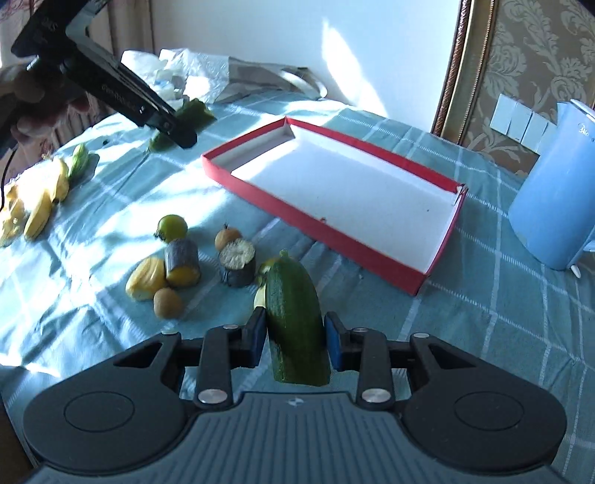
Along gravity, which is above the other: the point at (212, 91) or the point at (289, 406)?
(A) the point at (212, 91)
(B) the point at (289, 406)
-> (B) the point at (289, 406)
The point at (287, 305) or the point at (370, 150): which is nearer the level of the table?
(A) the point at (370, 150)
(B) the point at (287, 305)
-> (A) the point at (370, 150)
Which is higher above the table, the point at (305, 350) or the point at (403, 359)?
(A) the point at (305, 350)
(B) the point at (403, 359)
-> (B) the point at (403, 359)
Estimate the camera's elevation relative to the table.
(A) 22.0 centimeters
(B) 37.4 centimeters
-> (A) 22.0 centimeters
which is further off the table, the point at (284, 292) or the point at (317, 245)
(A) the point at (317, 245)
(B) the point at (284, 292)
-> (B) the point at (284, 292)
